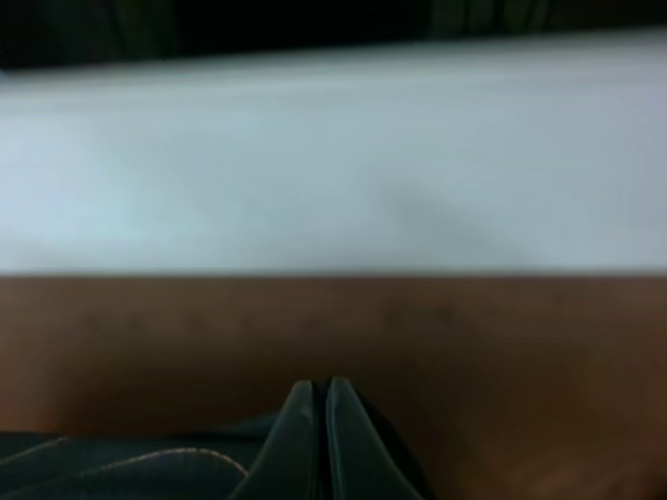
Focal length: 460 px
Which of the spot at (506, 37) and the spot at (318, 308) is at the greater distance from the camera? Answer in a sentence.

My answer is the spot at (318, 308).

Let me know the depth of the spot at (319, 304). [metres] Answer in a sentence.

Its depth is about 0.773 metres.

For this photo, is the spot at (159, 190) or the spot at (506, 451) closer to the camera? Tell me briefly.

the spot at (506, 451)

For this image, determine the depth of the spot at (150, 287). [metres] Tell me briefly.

Maybe 0.830 metres.

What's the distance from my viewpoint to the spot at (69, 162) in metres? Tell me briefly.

Roughly 0.665 metres from the viewpoint.

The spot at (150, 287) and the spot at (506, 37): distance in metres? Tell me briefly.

Best guess: 0.691 metres.

